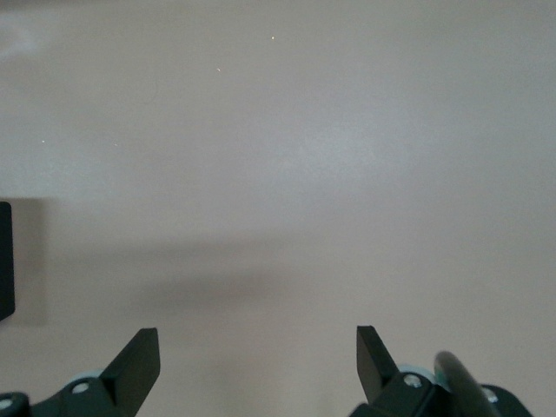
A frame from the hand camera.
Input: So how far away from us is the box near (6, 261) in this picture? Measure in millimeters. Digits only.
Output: 642
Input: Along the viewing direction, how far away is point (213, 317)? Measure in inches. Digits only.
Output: 26
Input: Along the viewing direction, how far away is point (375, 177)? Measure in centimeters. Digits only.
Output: 63
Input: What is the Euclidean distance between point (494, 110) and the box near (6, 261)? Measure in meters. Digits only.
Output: 0.96
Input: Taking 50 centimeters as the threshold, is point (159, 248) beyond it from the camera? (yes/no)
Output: Yes
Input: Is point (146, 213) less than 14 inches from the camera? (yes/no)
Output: No
